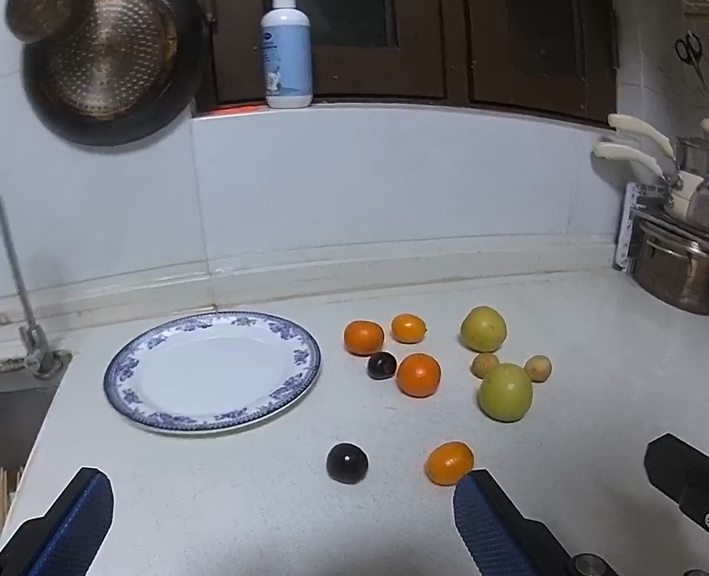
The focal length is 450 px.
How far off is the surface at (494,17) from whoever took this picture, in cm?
approx. 58.1 cm
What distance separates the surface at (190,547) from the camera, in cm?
approx. 23.2 cm
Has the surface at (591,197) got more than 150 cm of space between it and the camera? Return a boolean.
false
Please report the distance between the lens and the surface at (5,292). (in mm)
approx. 466 mm
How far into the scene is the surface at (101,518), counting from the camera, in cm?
approx. 8.2 cm
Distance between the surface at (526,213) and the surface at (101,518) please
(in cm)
approx. 68.4 cm
